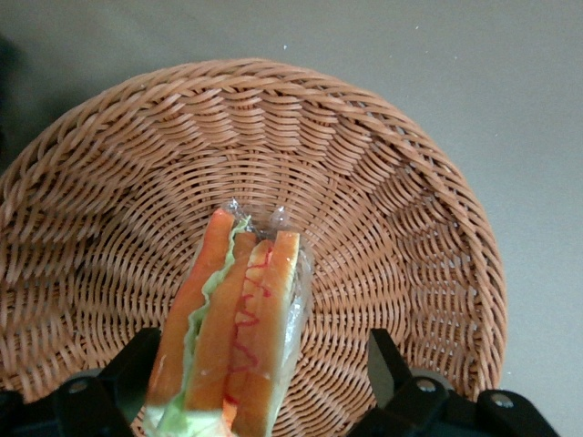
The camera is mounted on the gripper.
Is the basket near (410, 228) situated to the left of the gripper?
Options: Yes | No
No

I'm trying to figure out the layout here. Is the sandwich near (237, 319) on the left or the right of the basket near (410, 228) in the photo?
Options: right | left
left

Will moving the gripper forward by 9 cm overshoot the basket near (410, 228) at the fingertips?
Options: Yes | No
Yes

